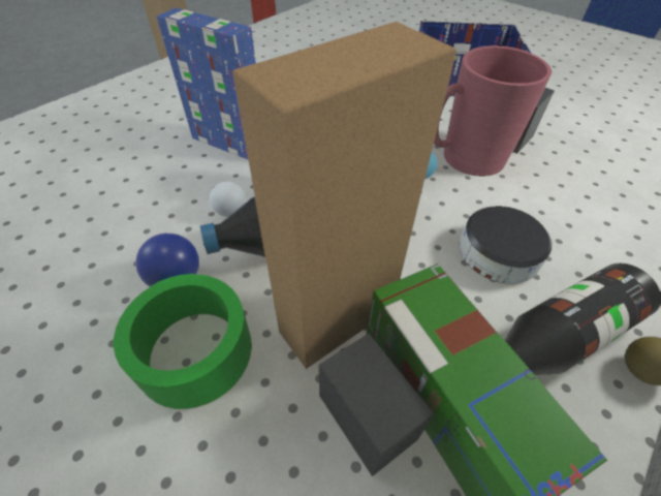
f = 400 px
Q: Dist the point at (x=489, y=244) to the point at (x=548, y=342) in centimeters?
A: 11.4
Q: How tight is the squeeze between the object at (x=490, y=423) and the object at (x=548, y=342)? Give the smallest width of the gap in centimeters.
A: 0.6
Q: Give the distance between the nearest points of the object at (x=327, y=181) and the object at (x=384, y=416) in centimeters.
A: 2.6
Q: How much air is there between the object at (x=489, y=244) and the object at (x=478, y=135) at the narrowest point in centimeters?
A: 8.6
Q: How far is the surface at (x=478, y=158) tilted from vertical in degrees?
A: 4
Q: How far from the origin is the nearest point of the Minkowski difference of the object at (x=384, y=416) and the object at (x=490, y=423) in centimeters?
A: 0.9
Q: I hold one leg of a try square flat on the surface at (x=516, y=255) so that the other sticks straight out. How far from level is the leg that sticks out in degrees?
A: 89
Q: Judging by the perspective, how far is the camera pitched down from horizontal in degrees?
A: 49
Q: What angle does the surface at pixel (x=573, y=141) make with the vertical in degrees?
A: 90
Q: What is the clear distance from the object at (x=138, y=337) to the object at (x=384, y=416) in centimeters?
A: 6.8
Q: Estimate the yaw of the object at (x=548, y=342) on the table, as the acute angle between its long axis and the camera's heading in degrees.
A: 61
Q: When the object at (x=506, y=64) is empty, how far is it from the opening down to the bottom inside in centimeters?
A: 11.8
